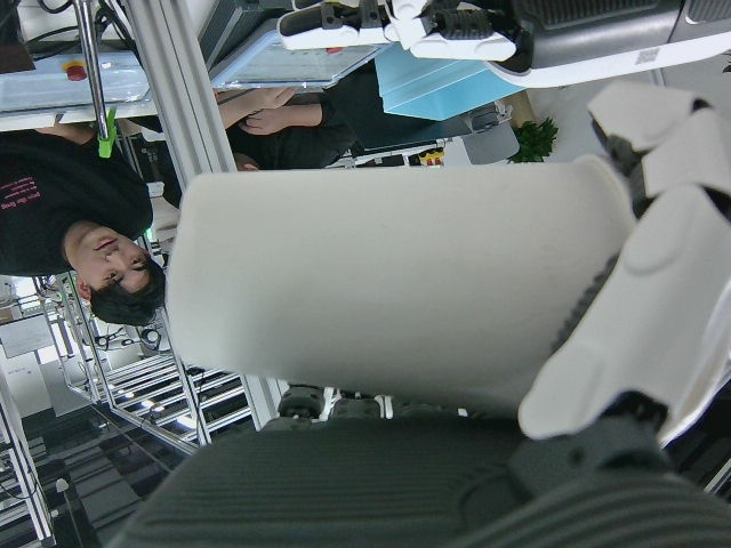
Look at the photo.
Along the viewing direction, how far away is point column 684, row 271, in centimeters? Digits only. 8.1
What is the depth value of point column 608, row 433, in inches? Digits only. 3.0
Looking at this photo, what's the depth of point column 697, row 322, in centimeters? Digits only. 8.2
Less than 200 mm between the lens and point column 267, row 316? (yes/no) yes
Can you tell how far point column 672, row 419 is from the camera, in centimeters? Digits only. 8.1
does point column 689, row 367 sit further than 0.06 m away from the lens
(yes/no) yes
